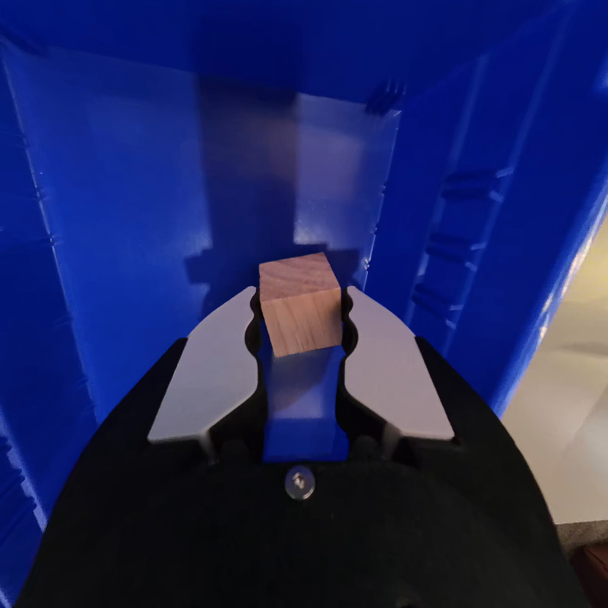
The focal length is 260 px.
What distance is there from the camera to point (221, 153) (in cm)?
13.3

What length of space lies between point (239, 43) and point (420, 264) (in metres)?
0.115

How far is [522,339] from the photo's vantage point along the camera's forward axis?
0.077 m

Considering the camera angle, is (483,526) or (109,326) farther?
(109,326)

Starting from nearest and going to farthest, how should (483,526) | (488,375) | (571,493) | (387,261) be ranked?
(483,526)
(488,375)
(387,261)
(571,493)

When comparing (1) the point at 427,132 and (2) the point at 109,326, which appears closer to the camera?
(1) the point at 427,132

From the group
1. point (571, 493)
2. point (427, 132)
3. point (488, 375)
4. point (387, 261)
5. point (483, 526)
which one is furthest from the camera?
point (571, 493)

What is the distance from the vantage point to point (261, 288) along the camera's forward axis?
12.3 cm

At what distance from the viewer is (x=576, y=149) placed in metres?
0.064

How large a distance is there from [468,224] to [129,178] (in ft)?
0.525

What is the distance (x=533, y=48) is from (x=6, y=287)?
0.725 feet

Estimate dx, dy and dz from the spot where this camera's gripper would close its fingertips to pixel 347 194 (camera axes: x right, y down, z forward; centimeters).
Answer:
(2.6, -5.7, 0.2)

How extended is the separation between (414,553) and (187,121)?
0.173 m

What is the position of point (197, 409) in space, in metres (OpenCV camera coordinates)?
(-0.029, 0.028, 0.068)

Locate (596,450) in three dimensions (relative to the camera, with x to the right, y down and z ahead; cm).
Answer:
(38.8, 19.5, 33.8)

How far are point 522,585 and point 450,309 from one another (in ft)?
0.256

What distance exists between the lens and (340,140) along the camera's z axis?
5.39 inches

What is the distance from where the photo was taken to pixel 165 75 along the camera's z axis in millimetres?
118

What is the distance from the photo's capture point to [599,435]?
326 millimetres

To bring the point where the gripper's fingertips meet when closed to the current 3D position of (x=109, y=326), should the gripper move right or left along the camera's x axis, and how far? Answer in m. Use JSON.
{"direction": "left", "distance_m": 0.123}

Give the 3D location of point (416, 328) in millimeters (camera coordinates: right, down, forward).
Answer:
(53, 11, 121)

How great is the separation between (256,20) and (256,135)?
0.047 m

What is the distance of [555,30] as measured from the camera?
6.9 cm

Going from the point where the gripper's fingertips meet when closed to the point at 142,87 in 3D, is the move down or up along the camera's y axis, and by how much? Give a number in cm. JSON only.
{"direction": "up", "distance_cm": 9.5}

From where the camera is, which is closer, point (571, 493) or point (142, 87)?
point (142, 87)

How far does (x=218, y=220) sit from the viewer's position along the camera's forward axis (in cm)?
14.5

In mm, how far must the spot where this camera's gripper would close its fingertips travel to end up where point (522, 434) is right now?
282
